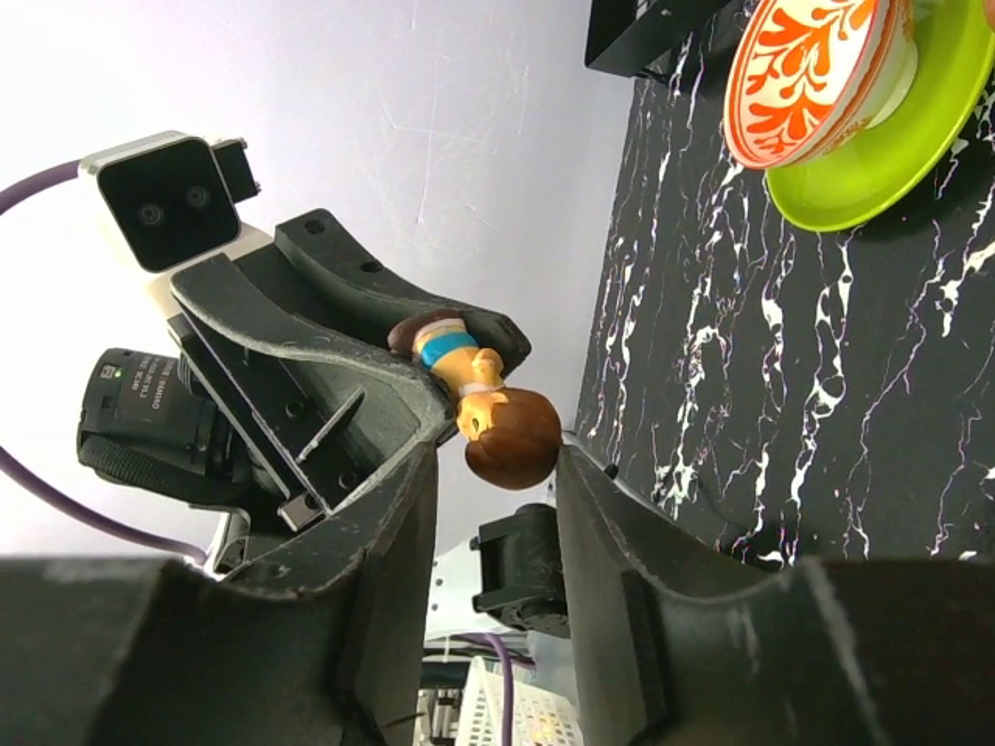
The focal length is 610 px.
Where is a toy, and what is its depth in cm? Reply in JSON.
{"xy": [509, 426], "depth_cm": 13.8}
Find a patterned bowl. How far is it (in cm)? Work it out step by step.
Position in the image: (824, 69)
Edge pixels: (729, 84), (910, 84)
Size in the image = 910 - 729 = 181 px
Actual size ~ 9.9 cm
Depth = focal length * actual size / size in the image = 610 * 9.9 / 181 = 33.4 cm
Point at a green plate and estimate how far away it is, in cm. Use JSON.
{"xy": [830, 193], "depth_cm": 35.2}
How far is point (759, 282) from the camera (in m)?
0.422
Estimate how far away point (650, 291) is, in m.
0.583
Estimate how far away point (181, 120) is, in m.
0.630
